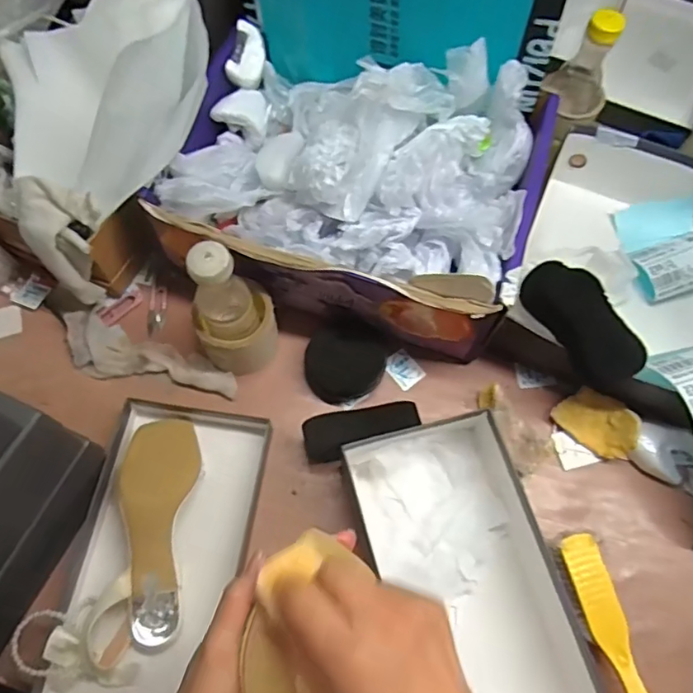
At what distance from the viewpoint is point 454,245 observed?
23.31 inches

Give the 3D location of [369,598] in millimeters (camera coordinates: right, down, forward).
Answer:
(11, 127, 280)

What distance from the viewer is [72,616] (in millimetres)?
551

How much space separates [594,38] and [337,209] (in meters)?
0.381

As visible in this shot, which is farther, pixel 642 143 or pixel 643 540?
pixel 642 143

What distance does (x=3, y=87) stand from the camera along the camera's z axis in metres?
0.620

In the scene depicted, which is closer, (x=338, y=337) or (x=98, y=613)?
(x=98, y=613)

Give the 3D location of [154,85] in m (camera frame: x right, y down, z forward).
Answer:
(-0.203, -0.276, 0.589)

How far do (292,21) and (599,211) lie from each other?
464 mm

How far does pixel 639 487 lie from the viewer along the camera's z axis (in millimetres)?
617

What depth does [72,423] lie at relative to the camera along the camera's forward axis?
0.683 meters

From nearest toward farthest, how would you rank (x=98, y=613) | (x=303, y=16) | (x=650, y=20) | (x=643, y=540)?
1. (x=98, y=613)
2. (x=643, y=540)
3. (x=303, y=16)
4. (x=650, y=20)

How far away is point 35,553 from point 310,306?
37.6 centimetres

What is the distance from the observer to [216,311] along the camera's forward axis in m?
0.598

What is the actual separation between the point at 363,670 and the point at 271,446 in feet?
1.263

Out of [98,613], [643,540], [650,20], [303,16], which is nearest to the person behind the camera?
[98,613]

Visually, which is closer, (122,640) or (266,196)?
(122,640)

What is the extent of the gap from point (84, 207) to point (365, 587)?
51.3cm

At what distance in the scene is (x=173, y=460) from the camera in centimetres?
59.1

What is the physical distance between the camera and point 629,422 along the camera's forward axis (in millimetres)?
605

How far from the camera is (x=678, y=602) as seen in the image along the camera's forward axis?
1.883 feet

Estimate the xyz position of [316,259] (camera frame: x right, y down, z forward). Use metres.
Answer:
(-0.030, -0.088, 0.563)

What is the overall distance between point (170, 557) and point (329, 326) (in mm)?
290
